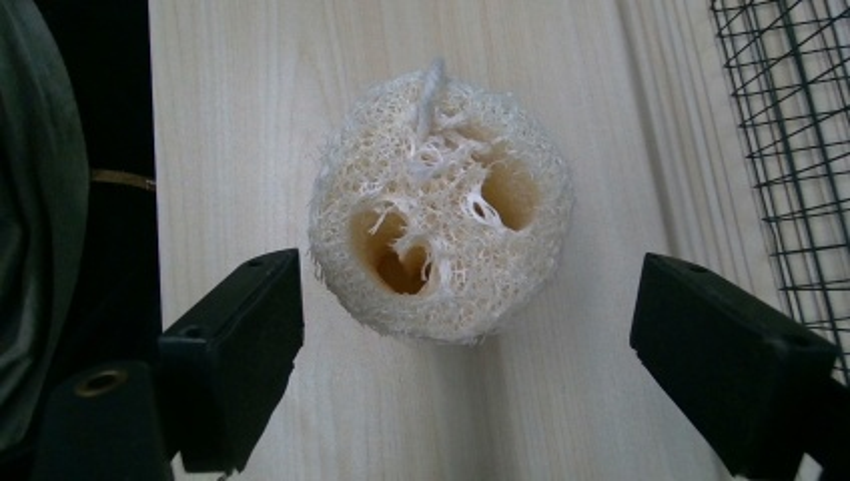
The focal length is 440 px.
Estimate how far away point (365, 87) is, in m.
0.190
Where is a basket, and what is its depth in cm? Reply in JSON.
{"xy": [792, 129], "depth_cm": 17.6}
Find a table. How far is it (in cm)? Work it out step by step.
Position in the image: (560, 399)
Edges: (161, 240), (762, 240)
Apparent size = 762 − 161 = 601 px
Physical size ≈ 24.7 cm
Depth = focal length × physical size ÷ apparent size = 440 × 24.7 ÷ 601 = 18.1 cm
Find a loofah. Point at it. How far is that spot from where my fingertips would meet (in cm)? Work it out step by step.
Where the fingertips would meet: at (458, 265), depth ≈ 11.2 cm
Loofah: at (442, 205), depth ≈ 9.9 cm
Ahead = object depth − fingertip depth = 9.9 − 11.2 = -1.3 cm
Right of the fingertips ≈ -0.5 cm
Down from the fingertips ≈ -1.4 cm
Straight-line distance = √(ahead² + right² + down²) = √((-1.3)² + (-0.5)² + (-1.4)²) = 2.0 cm
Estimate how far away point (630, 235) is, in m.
0.174
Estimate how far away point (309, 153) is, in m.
0.187
